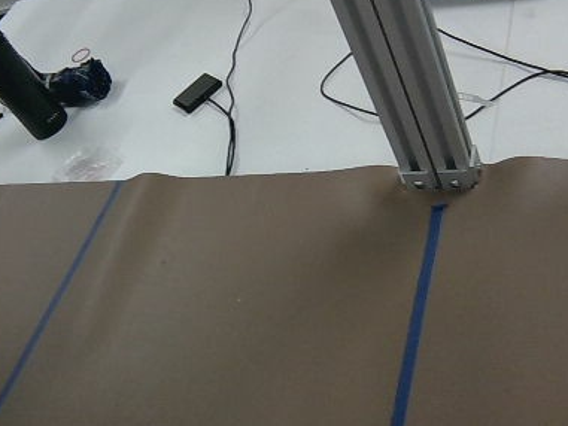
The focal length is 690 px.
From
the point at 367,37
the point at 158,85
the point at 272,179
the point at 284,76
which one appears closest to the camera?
the point at 367,37

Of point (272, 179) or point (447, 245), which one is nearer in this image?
point (447, 245)

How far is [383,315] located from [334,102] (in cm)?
44.4

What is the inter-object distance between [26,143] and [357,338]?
849mm

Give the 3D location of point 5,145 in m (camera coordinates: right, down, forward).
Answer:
(-0.499, -0.122, 1.231)

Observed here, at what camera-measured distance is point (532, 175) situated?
0.592 meters

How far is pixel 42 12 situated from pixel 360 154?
1.017m

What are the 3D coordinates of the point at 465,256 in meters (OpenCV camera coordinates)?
(0.150, 0.036, 0.568)

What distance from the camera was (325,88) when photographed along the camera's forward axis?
38.10 inches

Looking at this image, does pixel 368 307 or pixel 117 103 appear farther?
pixel 117 103

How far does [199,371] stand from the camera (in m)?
0.605

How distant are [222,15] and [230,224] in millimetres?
630

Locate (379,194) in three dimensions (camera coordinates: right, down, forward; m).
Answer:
(0.090, -0.018, 0.650)

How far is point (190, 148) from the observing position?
1.006 meters

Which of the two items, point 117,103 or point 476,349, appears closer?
point 476,349

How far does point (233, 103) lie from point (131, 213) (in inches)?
12.53

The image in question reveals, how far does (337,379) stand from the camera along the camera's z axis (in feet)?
1.793

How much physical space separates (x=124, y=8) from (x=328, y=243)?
95.2cm

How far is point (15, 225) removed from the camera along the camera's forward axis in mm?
859

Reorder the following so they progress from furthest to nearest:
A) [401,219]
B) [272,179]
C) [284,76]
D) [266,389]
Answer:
[284,76], [272,179], [401,219], [266,389]

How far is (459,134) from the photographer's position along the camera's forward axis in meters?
0.568

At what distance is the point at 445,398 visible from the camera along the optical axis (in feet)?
1.644

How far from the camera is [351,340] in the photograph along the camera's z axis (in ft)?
1.847
